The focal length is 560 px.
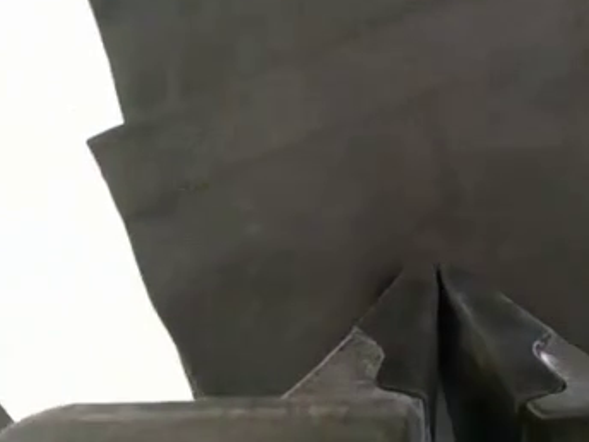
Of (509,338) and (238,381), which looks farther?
(238,381)

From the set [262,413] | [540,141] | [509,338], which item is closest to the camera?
[262,413]

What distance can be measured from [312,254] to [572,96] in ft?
0.22

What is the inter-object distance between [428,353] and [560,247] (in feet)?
0.21

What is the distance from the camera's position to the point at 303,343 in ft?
0.43

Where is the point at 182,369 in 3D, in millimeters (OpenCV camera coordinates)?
(-26, 35, 141)

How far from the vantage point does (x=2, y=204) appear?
14.9 centimetres

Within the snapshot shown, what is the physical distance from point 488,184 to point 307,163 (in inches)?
1.62

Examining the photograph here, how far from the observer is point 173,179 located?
0.439ft

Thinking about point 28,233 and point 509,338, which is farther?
point 28,233

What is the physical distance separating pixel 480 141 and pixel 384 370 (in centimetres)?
7.2

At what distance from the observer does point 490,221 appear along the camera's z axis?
4.71 inches

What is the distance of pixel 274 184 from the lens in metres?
0.13

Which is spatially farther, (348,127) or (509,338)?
(348,127)

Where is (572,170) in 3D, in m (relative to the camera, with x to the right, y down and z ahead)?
(0.062, -0.011, 0.115)

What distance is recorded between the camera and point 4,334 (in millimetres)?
152

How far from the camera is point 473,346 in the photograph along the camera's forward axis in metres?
0.07

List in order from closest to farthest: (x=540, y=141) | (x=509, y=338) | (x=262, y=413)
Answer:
(x=262, y=413) → (x=509, y=338) → (x=540, y=141)

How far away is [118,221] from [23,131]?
1.31 inches

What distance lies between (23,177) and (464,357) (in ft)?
0.38

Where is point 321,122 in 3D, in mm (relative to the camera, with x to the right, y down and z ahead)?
(6, -22, 125)

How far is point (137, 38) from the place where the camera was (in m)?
0.13

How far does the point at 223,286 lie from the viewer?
13.4 centimetres
